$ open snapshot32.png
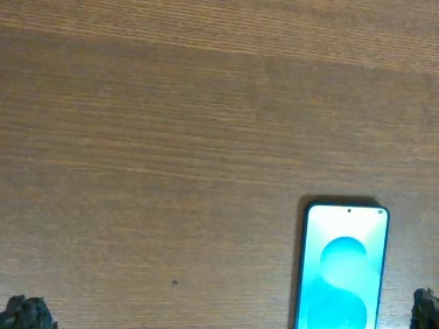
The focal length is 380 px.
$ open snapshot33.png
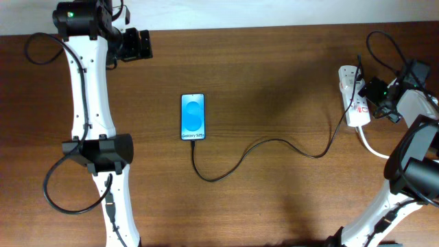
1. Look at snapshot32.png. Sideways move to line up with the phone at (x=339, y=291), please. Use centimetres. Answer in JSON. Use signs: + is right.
{"right_cm": 9.2}
